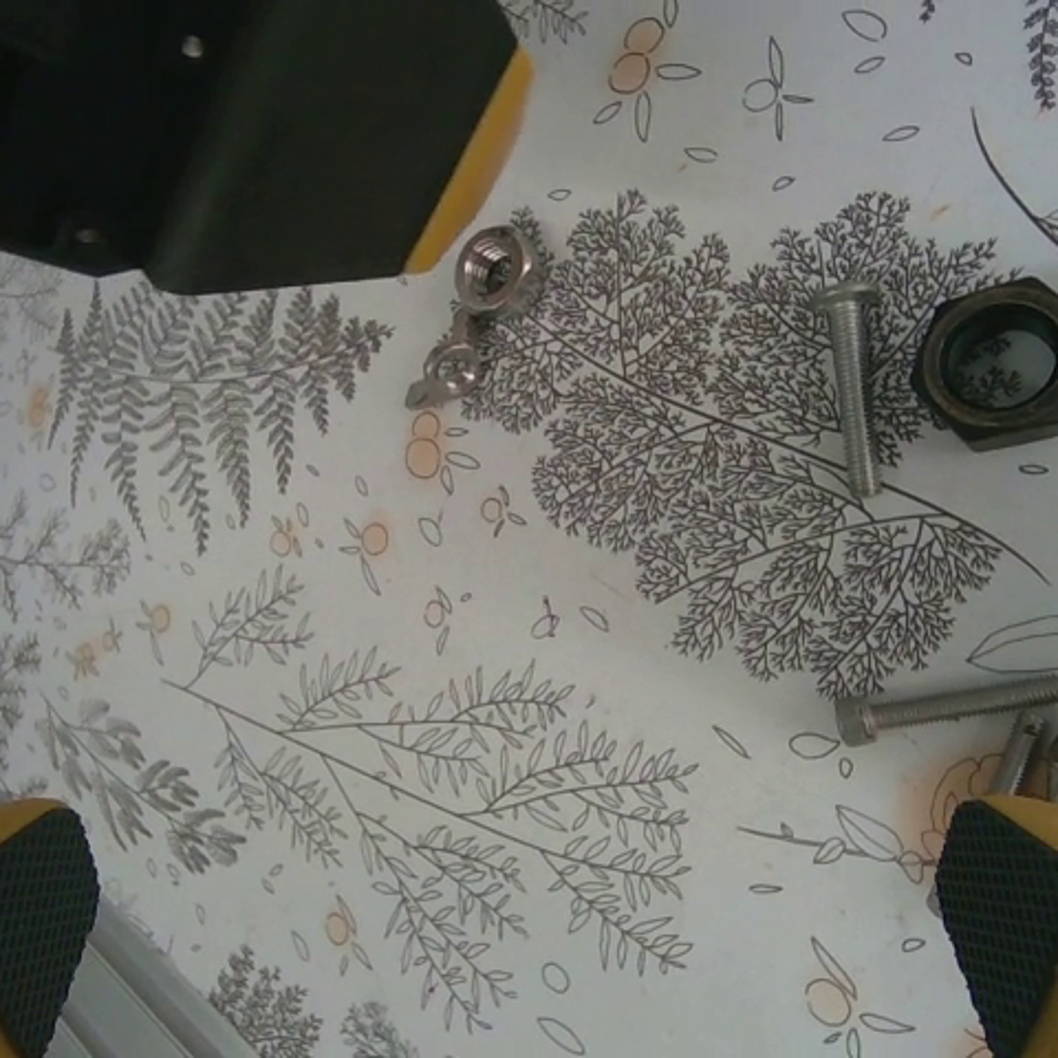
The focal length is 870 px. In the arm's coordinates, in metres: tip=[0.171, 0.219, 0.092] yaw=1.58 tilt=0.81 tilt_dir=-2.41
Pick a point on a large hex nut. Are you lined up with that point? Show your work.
Large hex nut: at (1008, 364)
Going straight down, the gripper lands at: (768, 753)
Error right in the picture ≈ 0.043 m
Error up in the picture ≈ 0.066 m
Picture right, in the arm's axes = (cos(yaw), sin(yaw)) = (cos(1.58), sin(1.58)) = (-0.009, 1.000)
Picture up, in the arm's axes = (-sin(yaw), cos(yaw)) = (-1.000, -0.009)
Move = error right × picture right + error up × picture up = 0.043 × (-0.009, 1.000) + 0.066 × (-1.000, -0.009) = (-0.066, 0.042) m
Target = tip + move = (0.171, 0.219) + (-0.066, 0.042) = (0.105, 0.261) m
Distance to move = √((-0.066)² + 0.042²) = 0.078 m
Lined up (within 0.02 m)? 0.078 ≥ 0.02, so no
